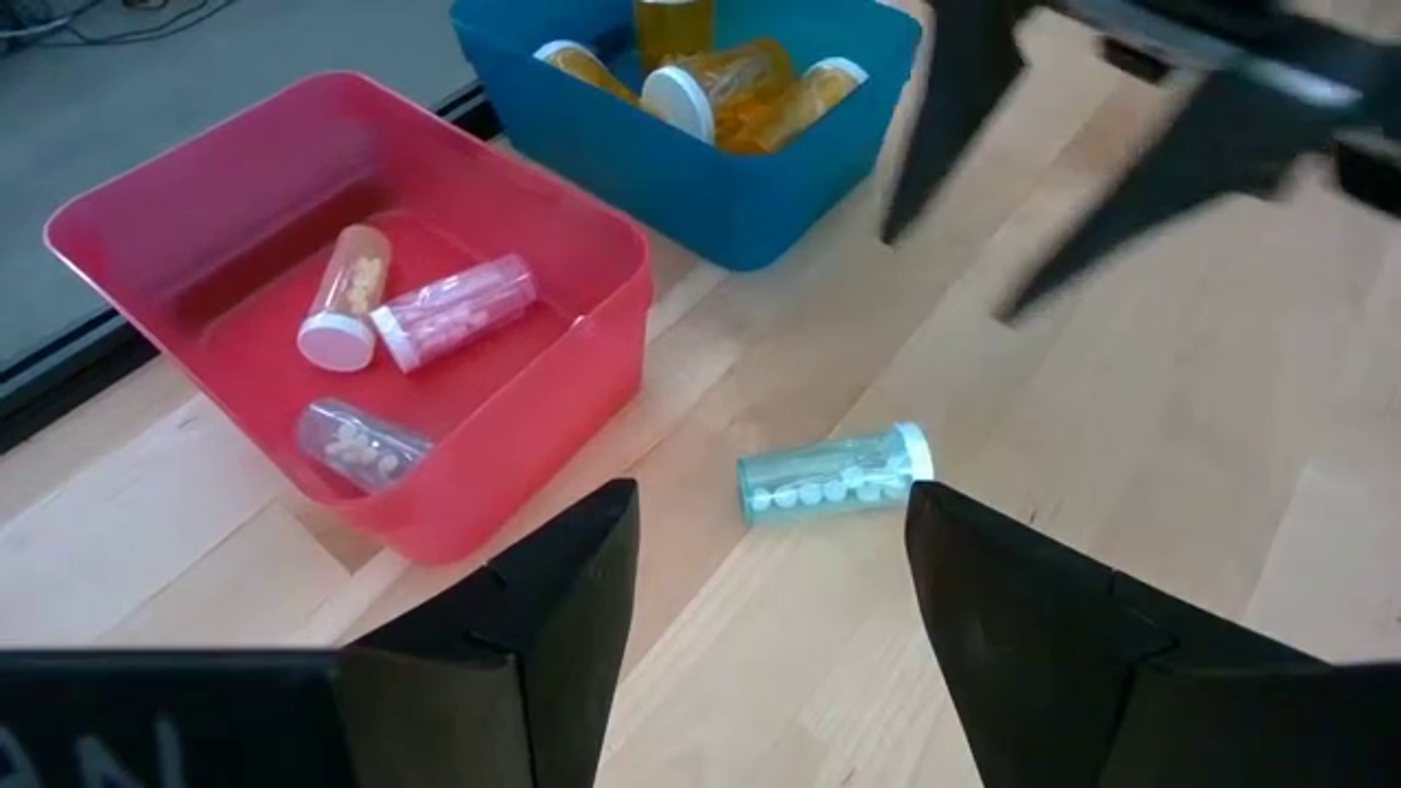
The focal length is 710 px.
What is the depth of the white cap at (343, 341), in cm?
27.5
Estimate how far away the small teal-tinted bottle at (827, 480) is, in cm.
24.0
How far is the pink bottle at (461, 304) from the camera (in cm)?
28.0
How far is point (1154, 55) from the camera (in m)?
0.187
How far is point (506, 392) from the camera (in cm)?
19.8
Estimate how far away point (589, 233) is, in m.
0.253
